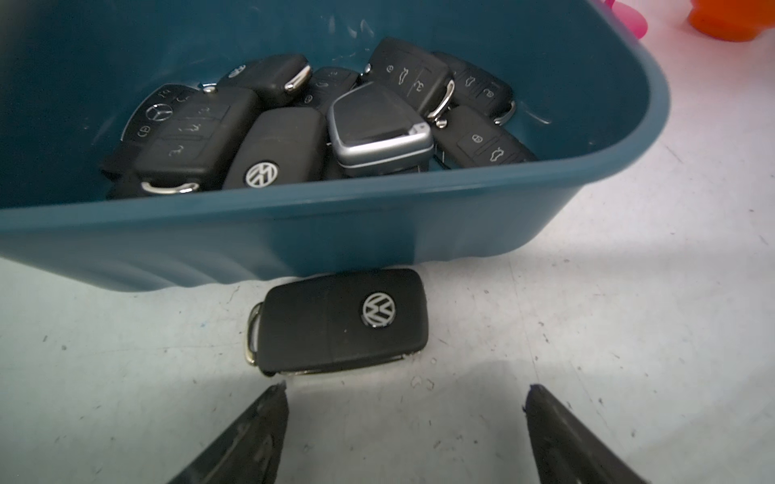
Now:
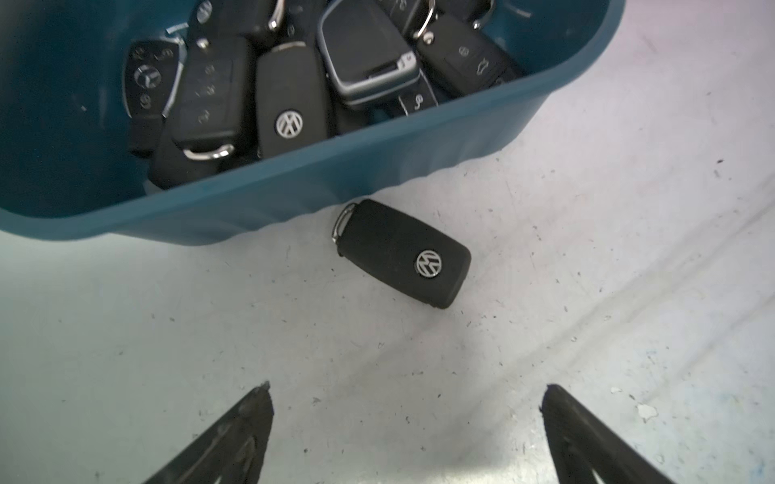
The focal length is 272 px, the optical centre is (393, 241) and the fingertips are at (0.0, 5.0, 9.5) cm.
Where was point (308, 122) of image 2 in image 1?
[282, 177]
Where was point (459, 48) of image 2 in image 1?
[473, 136]
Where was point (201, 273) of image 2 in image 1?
[113, 316]
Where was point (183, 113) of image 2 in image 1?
[157, 144]
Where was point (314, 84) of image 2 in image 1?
[306, 143]
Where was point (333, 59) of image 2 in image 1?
[337, 124]
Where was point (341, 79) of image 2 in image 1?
[342, 140]
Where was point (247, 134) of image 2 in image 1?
[219, 176]
